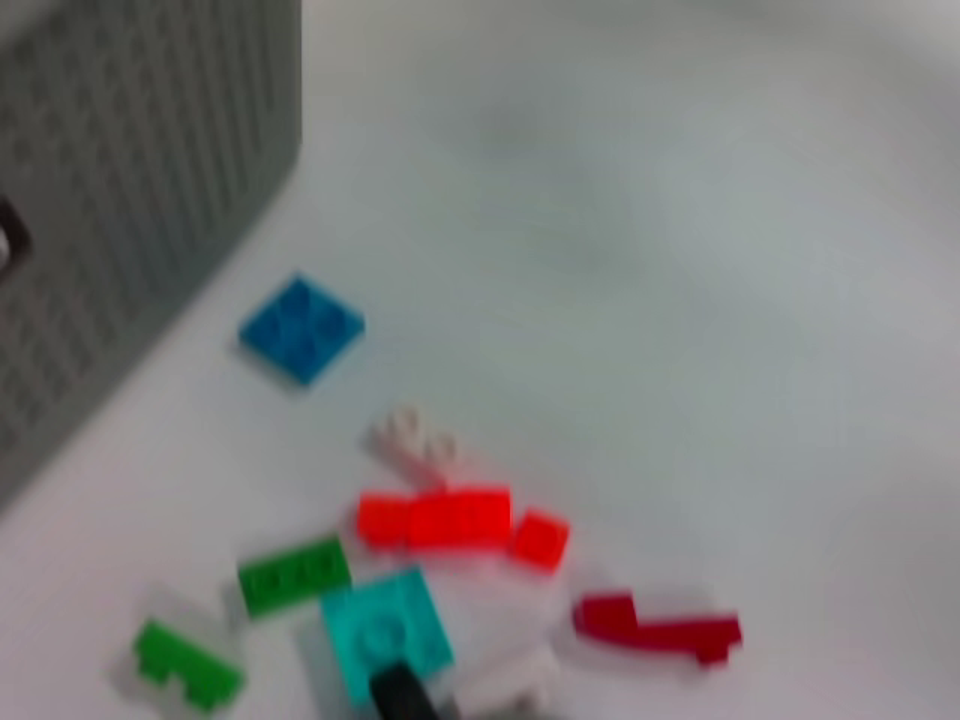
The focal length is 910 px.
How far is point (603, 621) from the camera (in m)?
0.277
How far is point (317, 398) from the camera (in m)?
0.312
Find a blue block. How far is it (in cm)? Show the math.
Location: (305, 326)
Edges: (270, 362), (333, 299)
Span in pixels = √((333 − 270)² + (362 − 299)²) = 89 px
Real span ≈ 3.2 cm
Distance = focal length × real span / span in pixels = 910 × 3.2 / 89 = 32.7 cm
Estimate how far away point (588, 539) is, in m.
0.298
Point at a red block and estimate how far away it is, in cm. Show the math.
Location: (542, 539)
Edges: (518, 531), (564, 549)
Span in pixels = √((564 − 518)² + (549 − 531)²) = 49 px
Real span ≈ 1.5 cm
Distance = focal length × real span / span in pixels = 910 × 1.5 / 49 = 27.9 cm
